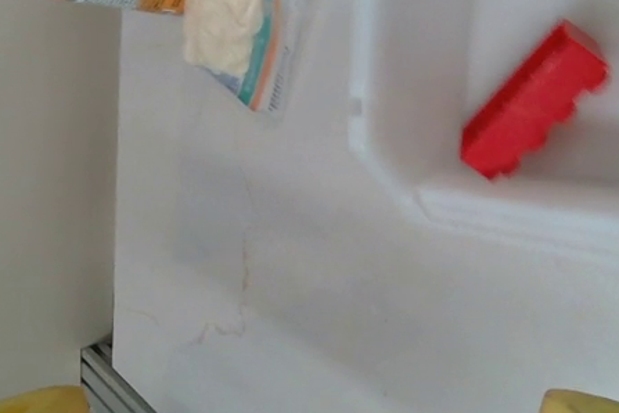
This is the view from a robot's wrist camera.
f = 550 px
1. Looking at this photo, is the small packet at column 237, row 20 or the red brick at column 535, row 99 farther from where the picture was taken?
The small packet.
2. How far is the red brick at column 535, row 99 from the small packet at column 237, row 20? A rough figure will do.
22 cm.
